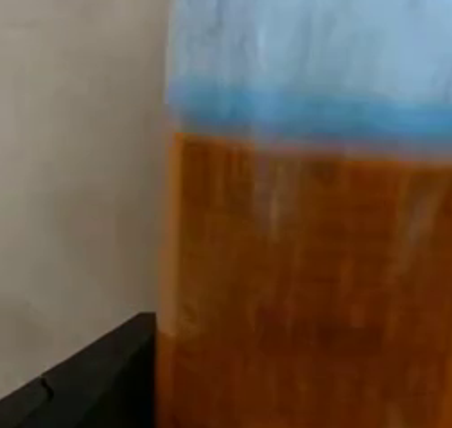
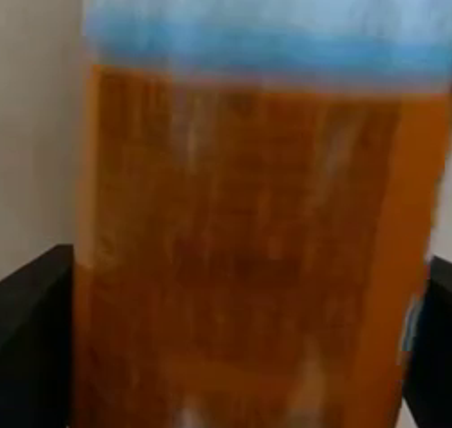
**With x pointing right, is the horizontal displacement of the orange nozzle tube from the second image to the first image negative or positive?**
positive

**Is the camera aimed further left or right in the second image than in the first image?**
right

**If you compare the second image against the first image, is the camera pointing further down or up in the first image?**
up

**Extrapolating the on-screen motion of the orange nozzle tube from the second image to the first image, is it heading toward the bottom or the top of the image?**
the bottom

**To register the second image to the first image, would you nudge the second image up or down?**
down

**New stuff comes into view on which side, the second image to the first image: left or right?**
left

